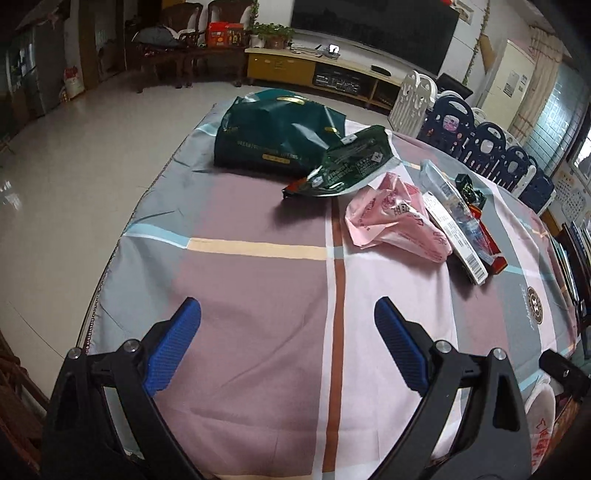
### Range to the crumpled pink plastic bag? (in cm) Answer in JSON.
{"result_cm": 20.5}

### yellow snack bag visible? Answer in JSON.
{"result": false}

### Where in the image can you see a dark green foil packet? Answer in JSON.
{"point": [347, 162]}

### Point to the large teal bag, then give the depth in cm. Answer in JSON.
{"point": [273, 131], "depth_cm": 22.9}

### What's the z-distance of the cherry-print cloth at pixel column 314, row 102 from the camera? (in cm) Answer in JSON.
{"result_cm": null}

